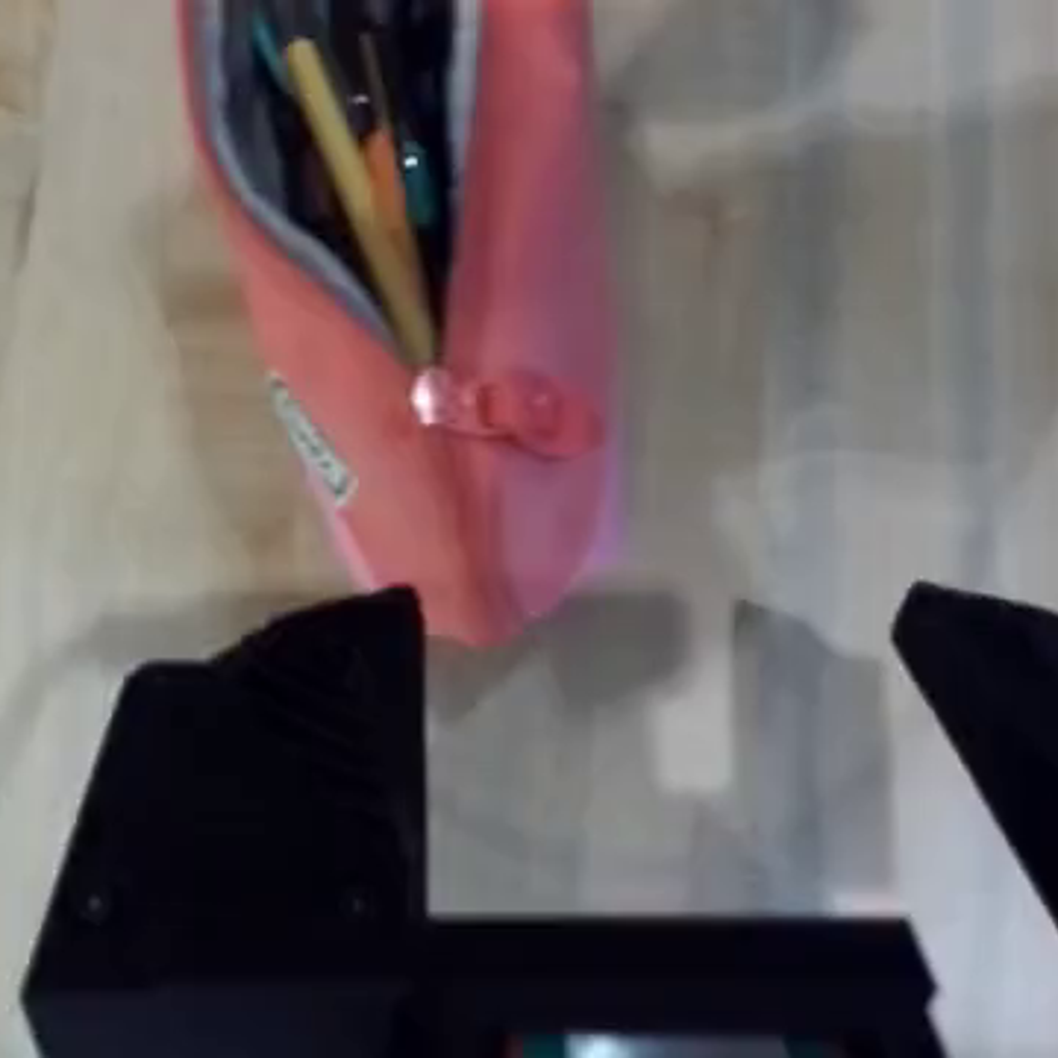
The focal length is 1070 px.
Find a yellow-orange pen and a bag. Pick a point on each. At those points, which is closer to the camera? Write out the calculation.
Yellow-orange pen: pixel (362, 183), depth ≈ 28.1 cm
Bag: pixel (489, 327), depth ≈ 23.0 cm
Comparison: 23.0 < 28.1
Answer: bag
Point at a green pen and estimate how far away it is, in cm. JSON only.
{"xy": [421, 177], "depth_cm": 29.4}
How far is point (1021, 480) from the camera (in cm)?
32.1
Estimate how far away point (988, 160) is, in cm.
33.7
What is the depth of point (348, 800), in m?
0.139
